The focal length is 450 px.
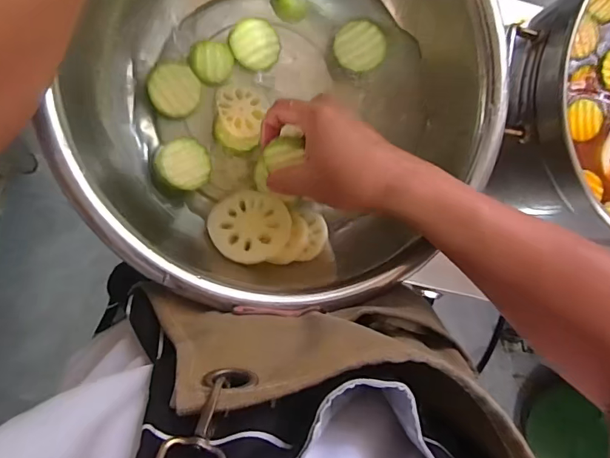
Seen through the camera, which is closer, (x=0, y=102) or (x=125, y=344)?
(x=0, y=102)

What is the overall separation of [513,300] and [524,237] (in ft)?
0.166

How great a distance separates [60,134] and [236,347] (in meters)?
0.187

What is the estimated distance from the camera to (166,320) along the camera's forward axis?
309 mm

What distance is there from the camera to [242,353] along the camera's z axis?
0.248 meters

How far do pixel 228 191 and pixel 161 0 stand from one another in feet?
0.589

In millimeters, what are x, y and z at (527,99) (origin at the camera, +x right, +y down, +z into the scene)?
(252, -147, 529)

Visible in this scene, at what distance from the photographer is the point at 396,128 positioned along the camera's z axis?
45.5 centimetres

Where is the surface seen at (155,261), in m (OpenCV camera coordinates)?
(-0.107, 0.023, 0.311)

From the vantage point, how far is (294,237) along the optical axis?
41.7cm

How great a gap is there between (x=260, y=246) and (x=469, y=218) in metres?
0.180

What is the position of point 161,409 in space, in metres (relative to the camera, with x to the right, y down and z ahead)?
(-0.063, 0.079, 0.191)

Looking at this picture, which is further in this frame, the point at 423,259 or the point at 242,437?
the point at 423,259

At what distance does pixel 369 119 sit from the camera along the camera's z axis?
1.496 ft

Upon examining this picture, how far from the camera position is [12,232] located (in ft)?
3.598

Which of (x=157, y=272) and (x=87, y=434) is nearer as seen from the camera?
(x=87, y=434)

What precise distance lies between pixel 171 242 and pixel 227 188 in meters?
0.075

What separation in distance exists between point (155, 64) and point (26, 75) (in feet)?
0.583

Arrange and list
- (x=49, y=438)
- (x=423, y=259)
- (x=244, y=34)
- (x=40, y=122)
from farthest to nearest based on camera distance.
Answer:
1. (x=244, y=34)
2. (x=423, y=259)
3. (x=40, y=122)
4. (x=49, y=438)

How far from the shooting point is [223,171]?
1.411 feet

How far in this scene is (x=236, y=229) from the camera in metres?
0.410

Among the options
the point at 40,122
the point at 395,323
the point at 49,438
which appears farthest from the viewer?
the point at 395,323

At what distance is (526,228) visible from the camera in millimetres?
301
